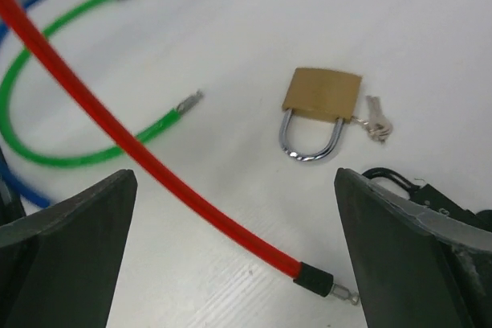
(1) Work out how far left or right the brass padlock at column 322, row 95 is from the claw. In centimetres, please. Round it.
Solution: I'd say 8 cm right.
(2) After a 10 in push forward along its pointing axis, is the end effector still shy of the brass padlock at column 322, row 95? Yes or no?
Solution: no
